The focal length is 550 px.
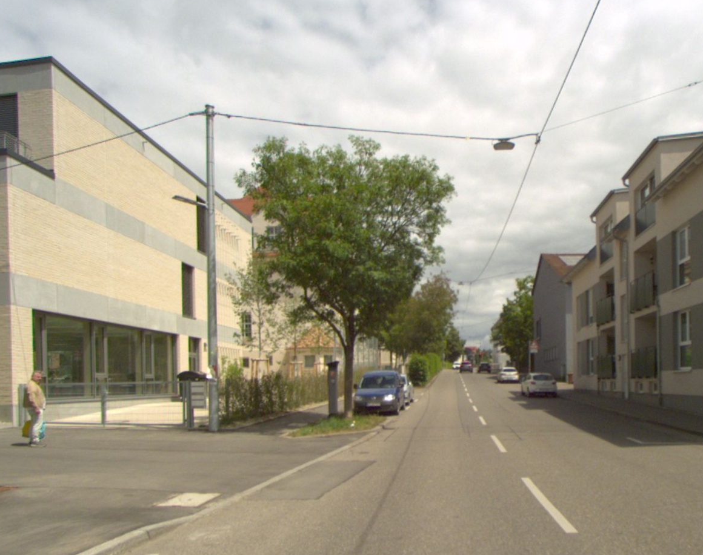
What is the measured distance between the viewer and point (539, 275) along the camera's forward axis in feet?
202

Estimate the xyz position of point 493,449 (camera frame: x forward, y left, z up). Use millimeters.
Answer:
(11237, -3102, -3698)

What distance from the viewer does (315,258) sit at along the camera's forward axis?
14308 mm

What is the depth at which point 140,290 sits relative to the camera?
2500 centimetres

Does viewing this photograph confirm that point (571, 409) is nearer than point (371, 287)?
No

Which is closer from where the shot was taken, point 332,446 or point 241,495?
point 241,495

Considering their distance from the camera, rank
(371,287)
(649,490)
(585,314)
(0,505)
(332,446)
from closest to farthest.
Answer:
(649,490) < (0,505) < (332,446) < (371,287) < (585,314)

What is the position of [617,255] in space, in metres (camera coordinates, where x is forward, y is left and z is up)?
(25.50, -12.90, 1.16)

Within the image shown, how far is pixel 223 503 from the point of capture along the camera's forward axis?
7.41 m

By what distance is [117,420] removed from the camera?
19.4m

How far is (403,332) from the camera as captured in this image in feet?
172

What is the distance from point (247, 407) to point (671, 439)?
12.3 metres

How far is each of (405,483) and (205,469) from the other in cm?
398

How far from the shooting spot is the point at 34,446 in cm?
1290

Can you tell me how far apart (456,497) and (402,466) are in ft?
9.93

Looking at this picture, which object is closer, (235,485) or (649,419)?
(235,485)

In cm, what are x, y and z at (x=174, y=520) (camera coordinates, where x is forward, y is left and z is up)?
(672, 212, -296)

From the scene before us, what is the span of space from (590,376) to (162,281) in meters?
22.9

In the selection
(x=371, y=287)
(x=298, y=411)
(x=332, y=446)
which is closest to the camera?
(x=332, y=446)

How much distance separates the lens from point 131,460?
11313 mm

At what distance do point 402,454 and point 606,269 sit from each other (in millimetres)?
20560

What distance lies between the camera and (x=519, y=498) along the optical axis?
6.73 meters

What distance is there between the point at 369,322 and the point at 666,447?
31.6ft
